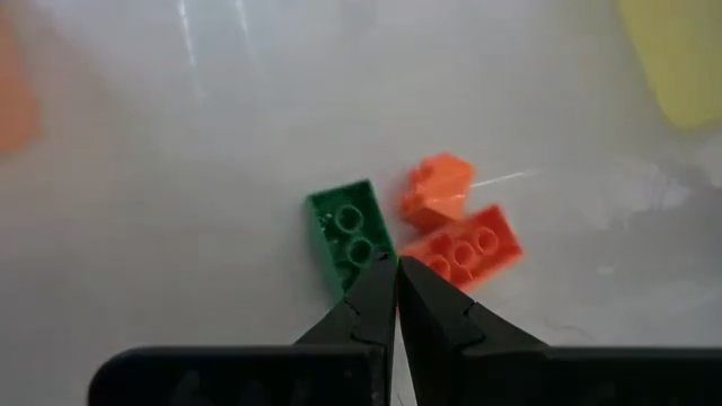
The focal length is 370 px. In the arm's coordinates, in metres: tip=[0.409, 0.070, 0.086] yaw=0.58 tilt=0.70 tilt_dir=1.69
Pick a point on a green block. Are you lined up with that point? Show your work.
Green block: at (351, 230)
Going straight down, the gripper lands at: (331, 284)
Gap right in the image ≈ 0.006 m
Gap up in the image ≈ 0.024 m
Image right, in the arm's axes = (cos(yaw), sin(yaw)) = (cos(0.58), sin(0.58)) = (0.836, 0.548)
Image up, in the arm's axes = (-sin(yaw), cos(yaw)) = (-0.548, 0.836)
Move = gap right · image right + gap up · image up = 0.006 · (0.836, 0.548) + 0.024 · (-0.548, 0.836) = (-0.008, 0.023) m
Target = tip + move = (0.409, 0.070) + (-0.008, 0.023) = (0.401, 0.093) m
Length of the move = √((-0.008)² + 0.023²) = 0.024 m
Lined up (within 0.02 m)? 0.024 ≥ 0.02, so no
